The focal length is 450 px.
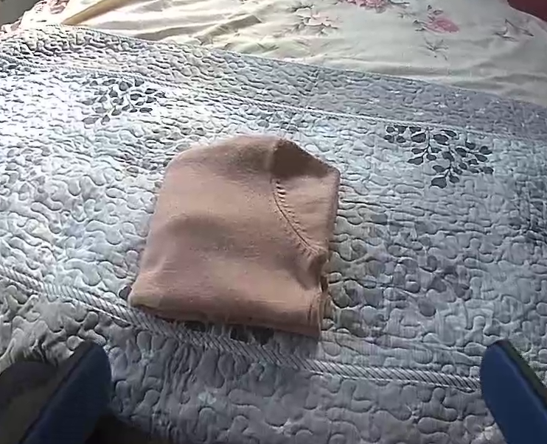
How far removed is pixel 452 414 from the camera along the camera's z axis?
436 millimetres

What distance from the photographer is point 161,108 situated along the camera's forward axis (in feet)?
2.571

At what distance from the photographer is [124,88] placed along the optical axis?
816mm

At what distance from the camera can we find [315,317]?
48.4 centimetres

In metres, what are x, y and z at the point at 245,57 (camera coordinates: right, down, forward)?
(-0.063, -0.353, 0.927)

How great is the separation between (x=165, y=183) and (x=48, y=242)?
18.5 centimetres

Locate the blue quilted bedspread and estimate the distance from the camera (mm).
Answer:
(479, 255), 566 mm

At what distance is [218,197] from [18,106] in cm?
51.4

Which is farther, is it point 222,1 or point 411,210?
point 222,1

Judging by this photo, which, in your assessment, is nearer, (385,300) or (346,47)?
(385,300)

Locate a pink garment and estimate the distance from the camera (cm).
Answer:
[239, 237], 52.3 cm

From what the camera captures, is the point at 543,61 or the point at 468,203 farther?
the point at 543,61

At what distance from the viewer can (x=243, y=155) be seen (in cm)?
59.1

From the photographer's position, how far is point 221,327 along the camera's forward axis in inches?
19.93

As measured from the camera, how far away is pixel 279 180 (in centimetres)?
59.3

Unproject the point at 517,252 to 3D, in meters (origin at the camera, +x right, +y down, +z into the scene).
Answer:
(0.340, 0.043, 0.565)

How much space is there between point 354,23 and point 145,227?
31.41 inches

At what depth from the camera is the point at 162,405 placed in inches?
17.85

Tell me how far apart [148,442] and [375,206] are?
43.7cm
